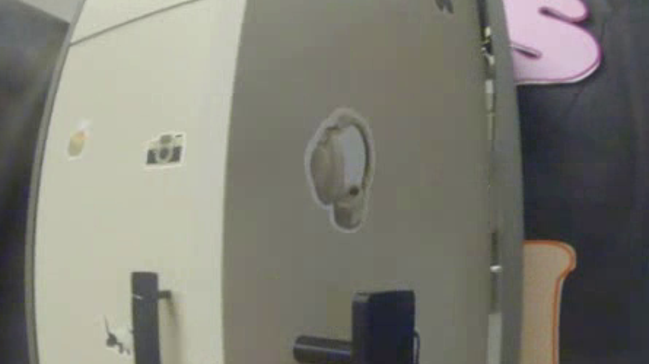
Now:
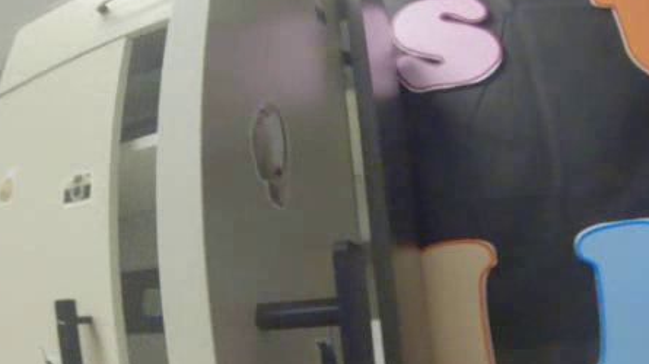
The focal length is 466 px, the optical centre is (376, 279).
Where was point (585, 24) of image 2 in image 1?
out of view
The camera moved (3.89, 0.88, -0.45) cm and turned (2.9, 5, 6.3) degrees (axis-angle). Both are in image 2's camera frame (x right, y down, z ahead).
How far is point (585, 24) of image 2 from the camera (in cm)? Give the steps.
In image 1: out of view, so can't triangulate
Depth by eye ≈ 47.3 cm
